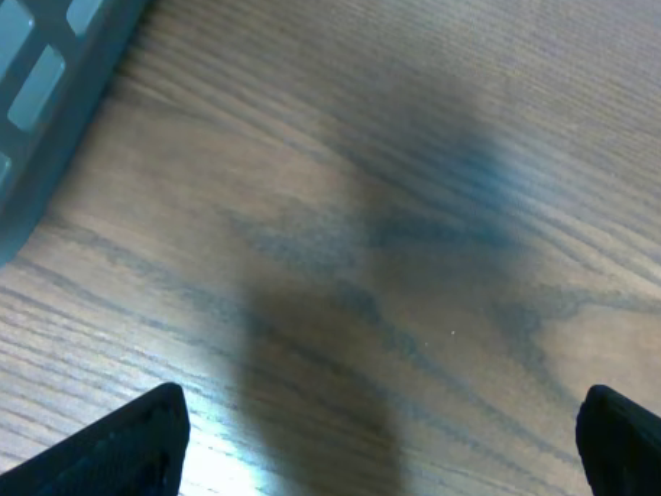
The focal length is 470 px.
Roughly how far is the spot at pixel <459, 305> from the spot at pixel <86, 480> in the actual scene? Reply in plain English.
~152 millimetres

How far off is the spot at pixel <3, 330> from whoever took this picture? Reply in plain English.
It's 184 millimetres away.

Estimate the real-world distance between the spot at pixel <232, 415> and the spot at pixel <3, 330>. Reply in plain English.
approx 89 millimetres

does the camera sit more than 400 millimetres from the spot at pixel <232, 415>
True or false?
false

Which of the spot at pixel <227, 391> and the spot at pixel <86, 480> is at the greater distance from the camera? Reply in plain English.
The spot at pixel <227, 391> is deeper.

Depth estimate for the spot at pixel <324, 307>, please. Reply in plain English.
I'd estimate 191 millimetres.

